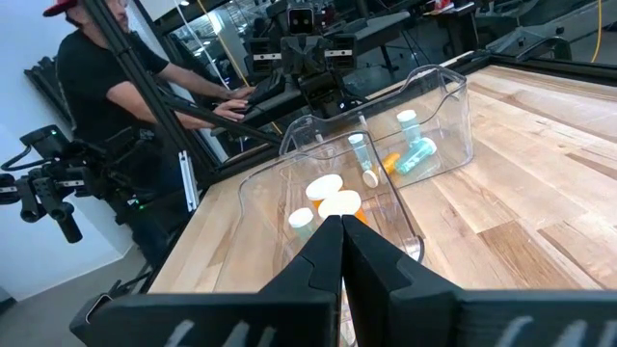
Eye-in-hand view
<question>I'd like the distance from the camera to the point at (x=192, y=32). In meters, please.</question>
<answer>3.51 m.</answer>
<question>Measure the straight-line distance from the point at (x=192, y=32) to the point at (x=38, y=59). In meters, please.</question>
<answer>1.44 m.</answer>
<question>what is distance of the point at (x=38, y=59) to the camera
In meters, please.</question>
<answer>2.74 m.</answer>
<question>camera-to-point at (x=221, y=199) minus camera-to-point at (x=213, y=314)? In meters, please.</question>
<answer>0.64 m.</answer>
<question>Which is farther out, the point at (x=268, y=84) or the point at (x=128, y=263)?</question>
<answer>The point at (x=128, y=263).</answer>
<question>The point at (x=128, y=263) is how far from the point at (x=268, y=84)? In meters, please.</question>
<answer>2.29 m.</answer>
